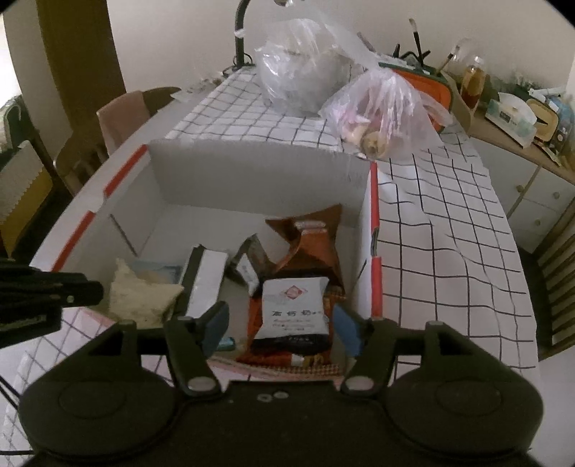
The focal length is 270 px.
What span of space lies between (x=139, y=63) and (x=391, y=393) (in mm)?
1269

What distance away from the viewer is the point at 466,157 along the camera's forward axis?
457mm

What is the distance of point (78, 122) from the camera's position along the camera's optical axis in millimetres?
1527

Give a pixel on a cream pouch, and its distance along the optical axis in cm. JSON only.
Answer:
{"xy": [140, 298], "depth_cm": 22.4}

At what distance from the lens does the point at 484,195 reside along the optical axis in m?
0.39

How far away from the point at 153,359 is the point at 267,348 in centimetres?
13.0

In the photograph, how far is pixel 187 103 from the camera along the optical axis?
60.2 centimetres

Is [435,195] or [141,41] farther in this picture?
[141,41]

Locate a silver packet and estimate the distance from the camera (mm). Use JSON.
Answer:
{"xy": [207, 284], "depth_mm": 269}

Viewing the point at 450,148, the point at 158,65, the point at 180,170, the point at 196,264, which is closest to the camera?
the point at 196,264

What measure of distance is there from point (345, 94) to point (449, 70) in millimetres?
521

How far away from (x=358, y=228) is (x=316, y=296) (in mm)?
118

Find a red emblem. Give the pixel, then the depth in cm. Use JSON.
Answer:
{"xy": [294, 292], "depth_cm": 23.7}

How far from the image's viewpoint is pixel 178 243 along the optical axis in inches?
12.95

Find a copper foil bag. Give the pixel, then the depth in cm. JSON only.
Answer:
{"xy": [313, 241], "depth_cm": 25.9}

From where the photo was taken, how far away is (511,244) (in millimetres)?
323

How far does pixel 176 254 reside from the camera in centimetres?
31.9

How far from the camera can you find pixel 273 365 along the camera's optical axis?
0.681 ft

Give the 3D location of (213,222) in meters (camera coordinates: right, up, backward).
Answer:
(-0.092, 0.030, -0.348)

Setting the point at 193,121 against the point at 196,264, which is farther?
the point at 193,121

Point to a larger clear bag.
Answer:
(302, 75)

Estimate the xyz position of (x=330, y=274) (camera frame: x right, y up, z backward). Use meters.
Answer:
(0.046, -0.029, -0.255)
